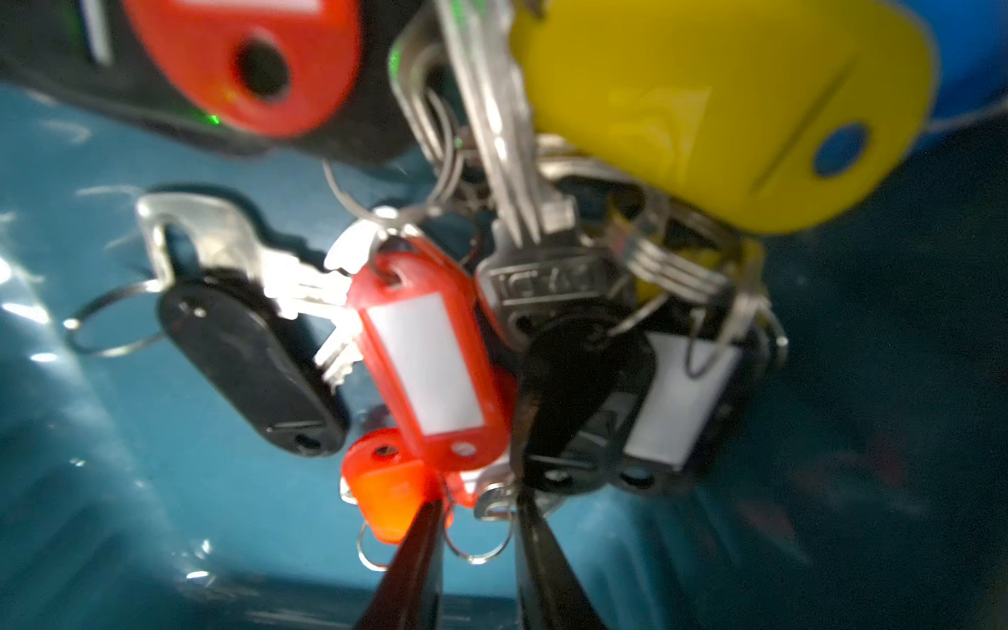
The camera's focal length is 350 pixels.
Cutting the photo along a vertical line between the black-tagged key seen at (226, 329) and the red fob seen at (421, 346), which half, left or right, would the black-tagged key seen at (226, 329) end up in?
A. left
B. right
A

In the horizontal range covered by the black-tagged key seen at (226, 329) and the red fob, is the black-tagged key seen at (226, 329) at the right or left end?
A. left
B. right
A

